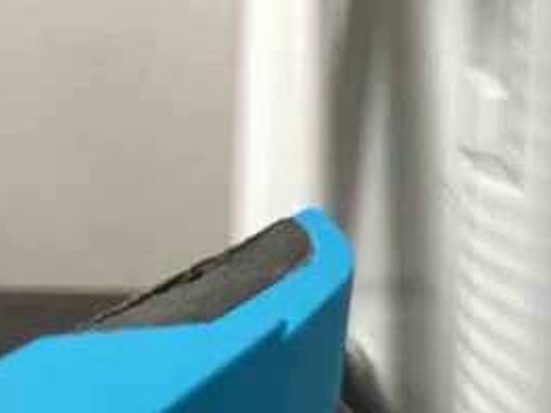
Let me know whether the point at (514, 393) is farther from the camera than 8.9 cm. Yes
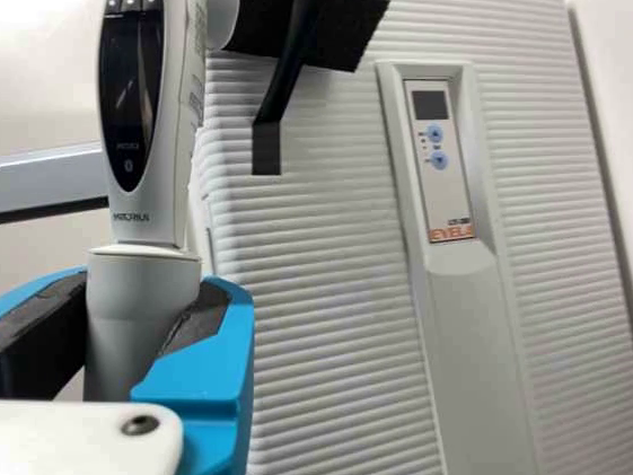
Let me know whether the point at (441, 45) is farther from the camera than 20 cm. Yes
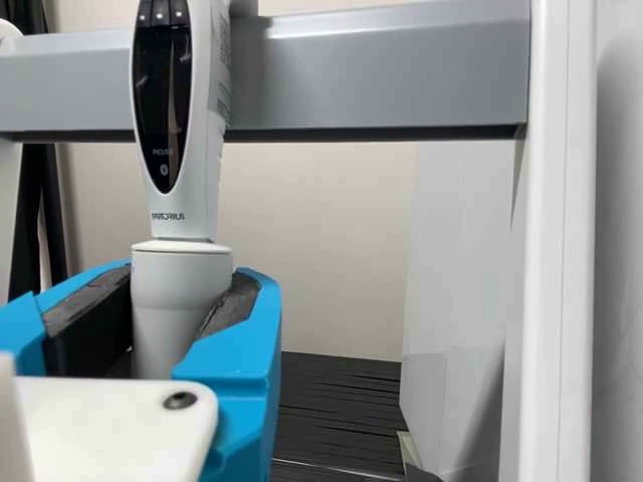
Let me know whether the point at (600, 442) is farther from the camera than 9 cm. Yes
